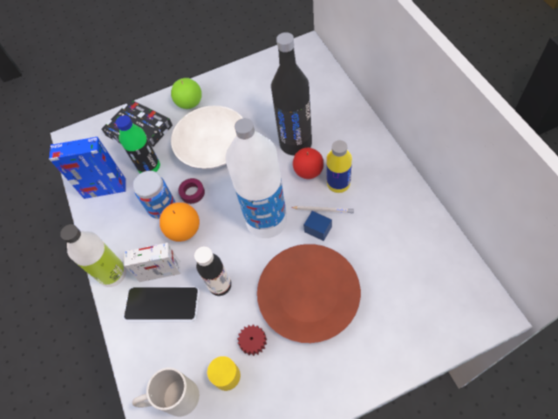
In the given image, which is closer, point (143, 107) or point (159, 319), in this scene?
point (159, 319)

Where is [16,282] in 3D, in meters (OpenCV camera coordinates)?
(-0.916, 0.254, 1.708)

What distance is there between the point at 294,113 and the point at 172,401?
585mm

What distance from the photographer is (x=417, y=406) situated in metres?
1.394

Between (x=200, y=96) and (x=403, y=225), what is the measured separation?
565 millimetres

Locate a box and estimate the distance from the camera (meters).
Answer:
(88, 167), 1.001 meters

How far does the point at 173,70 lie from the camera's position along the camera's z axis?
214.6 centimetres

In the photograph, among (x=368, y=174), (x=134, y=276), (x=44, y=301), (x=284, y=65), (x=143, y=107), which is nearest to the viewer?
(x=284, y=65)

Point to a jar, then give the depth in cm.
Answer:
(153, 193), 96.8 cm

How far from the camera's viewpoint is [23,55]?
7.493 ft

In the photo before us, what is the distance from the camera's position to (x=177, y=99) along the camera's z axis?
1153 millimetres

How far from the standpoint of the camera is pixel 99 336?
1.584m

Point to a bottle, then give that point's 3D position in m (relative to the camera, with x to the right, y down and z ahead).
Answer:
(338, 168), at (0.118, -0.082, 0.962)

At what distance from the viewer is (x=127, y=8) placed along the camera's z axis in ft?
7.817

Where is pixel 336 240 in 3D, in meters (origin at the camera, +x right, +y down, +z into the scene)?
(0.118, 0.063, 0.989)

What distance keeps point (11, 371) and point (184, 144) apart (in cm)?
101.3

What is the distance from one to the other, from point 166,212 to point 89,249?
169mm

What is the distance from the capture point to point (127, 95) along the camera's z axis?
2.097 meters

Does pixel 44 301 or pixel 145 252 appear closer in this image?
pixel 145 252

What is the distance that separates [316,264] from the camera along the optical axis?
3.155ft
